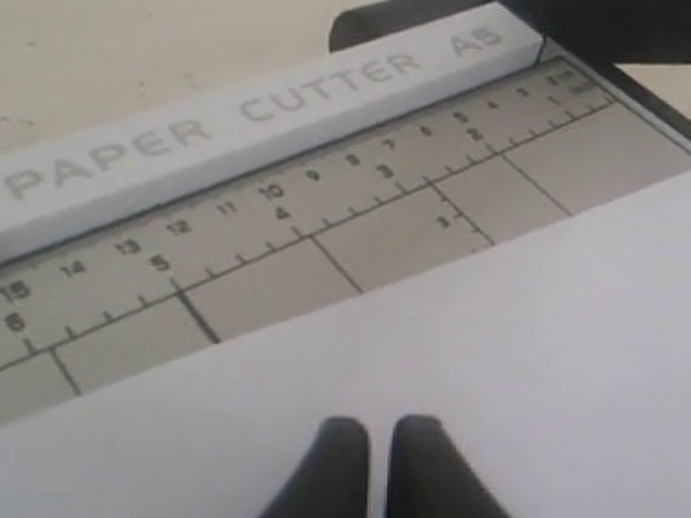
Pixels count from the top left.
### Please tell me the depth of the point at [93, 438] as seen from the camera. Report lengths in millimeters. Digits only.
131

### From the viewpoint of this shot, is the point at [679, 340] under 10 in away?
yep

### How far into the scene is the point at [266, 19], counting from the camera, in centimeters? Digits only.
28.1

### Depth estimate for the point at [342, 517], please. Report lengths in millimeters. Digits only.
87

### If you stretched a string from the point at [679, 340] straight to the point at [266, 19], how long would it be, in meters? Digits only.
0.173

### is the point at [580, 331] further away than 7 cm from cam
yep

